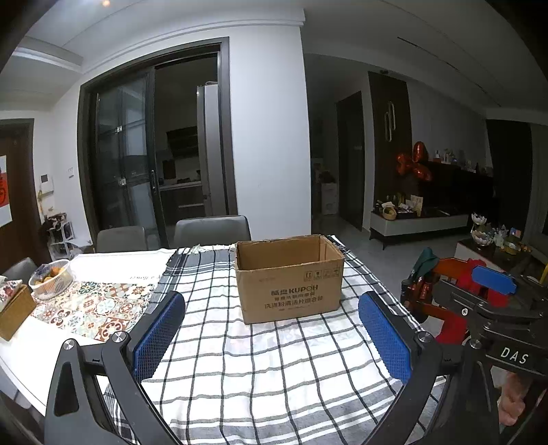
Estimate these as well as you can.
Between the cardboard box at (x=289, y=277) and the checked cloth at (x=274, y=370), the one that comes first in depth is the checked cloth.
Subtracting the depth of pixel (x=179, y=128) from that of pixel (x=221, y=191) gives -1.5 meters.
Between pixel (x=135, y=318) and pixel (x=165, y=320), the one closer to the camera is pixel (x=165, y=320).
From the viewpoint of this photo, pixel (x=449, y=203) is 2.4 meters away.
